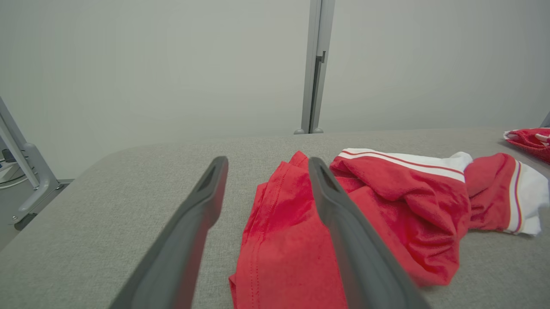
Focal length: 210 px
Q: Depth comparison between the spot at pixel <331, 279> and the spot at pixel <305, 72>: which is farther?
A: the spot at pixel <305, 72>
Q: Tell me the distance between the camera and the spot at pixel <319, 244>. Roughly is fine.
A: around 0.20 metres
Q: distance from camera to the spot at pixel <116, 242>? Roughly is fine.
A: around 0.24 metres
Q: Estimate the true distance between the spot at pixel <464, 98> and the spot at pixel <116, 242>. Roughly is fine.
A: around 1.11 metres
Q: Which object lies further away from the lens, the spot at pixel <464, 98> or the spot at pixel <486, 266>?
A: the spot at pixel <464, 98>
